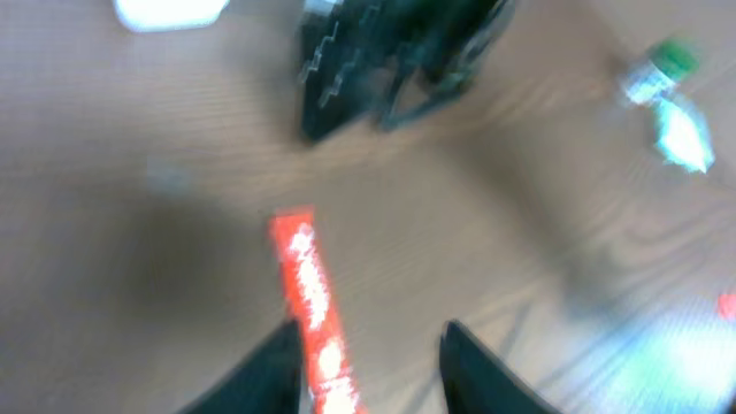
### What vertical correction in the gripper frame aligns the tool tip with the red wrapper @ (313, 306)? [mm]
down by 119

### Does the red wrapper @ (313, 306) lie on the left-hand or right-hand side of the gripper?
left

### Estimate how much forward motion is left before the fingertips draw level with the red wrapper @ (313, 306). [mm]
149

